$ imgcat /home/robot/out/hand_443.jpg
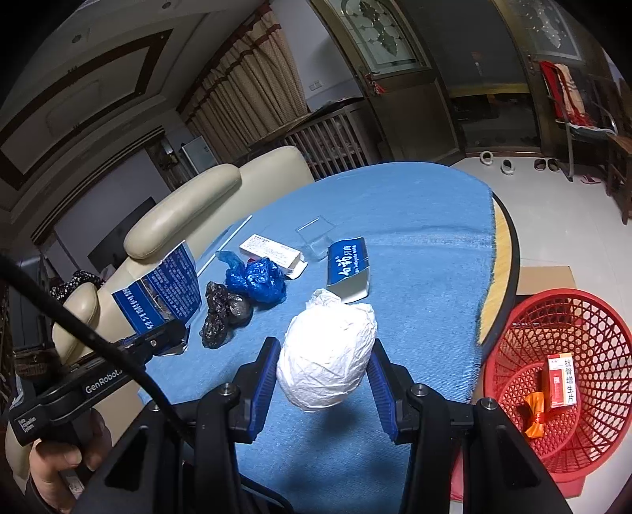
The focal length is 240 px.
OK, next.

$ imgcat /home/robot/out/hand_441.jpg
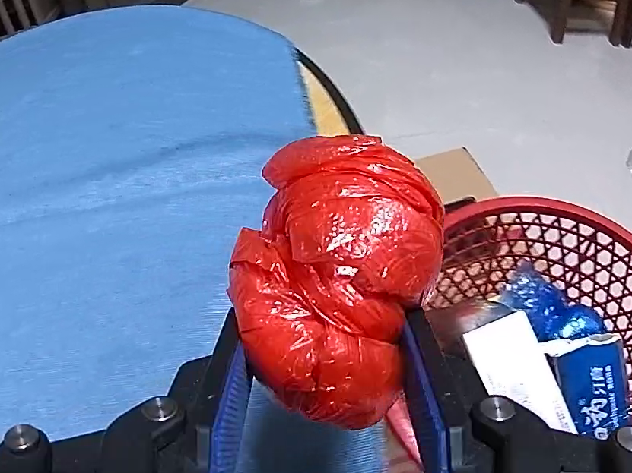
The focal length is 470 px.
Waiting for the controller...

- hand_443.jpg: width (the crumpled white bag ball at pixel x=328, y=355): 4 centimeters
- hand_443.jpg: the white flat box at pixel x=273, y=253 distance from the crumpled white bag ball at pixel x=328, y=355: 32 centimeters
